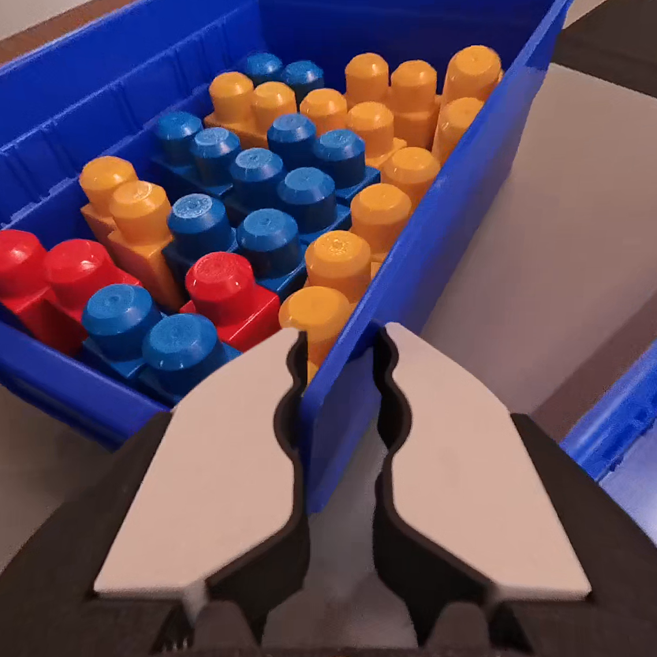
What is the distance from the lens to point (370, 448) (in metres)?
0.213

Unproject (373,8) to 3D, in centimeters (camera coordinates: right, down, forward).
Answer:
(2.7, -18.7, 29.1)

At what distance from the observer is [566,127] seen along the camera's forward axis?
33.2 centimetres

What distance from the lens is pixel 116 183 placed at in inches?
8.96

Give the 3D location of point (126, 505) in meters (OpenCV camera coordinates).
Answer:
(-0.032, 0.029, 0.074)

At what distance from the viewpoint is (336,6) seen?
0.986ft

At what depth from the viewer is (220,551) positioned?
0.066 meters

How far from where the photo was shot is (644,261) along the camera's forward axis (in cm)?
25.4

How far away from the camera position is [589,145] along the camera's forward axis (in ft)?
1.042

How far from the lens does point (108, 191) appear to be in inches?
8.94

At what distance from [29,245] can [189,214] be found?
0.069m

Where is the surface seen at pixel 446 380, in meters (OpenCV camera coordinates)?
(0.027, 0.012, 0.103)

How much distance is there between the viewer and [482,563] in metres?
0.063
